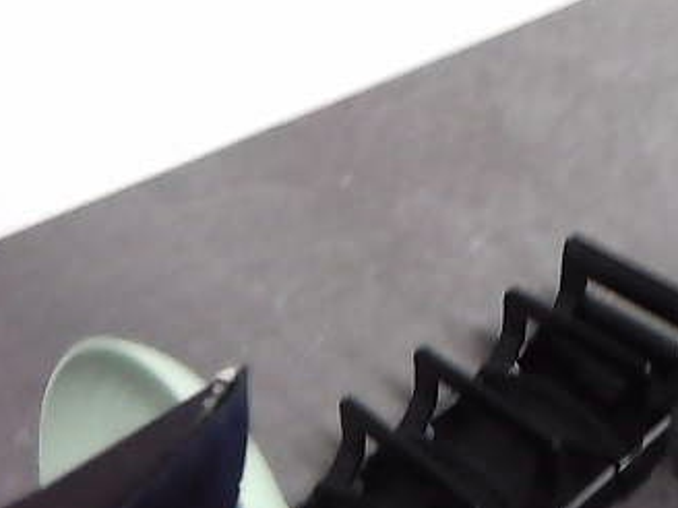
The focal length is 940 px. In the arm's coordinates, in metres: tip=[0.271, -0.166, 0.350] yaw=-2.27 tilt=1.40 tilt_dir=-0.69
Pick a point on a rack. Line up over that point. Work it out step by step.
Rack: pixel (505, 436)
Spot straight below the gripper: below the picture
Error right in the picture: about 0.005 m
Error up in the picture: about 0.271 m
Picture right, in the arm's axes = (cos(yaw), sin(yaw)) = (cos(-2.27), sin(-2.27)) = (-0.644, -0.765)
Picture up, in the arm's axes = (-sin(yaw), cos(yaw)) = (0.765, -0.644)
Move = error right * picture right + error up * picture up = 0.005 * (-0.644, -0.765) + 0.271 * (0.765, -0.644) = (0.204, -0.178) m
Target = tip + move = (0.271, -0.166) + (0.204, -0.178) = (0.475, -0.344) m
Length of the move = sqrt(0.204^2 + (-0.178)^2) = 0.271 m
Lined up before moving (within 0.02 m)? 0.271 >= 0.02, so no
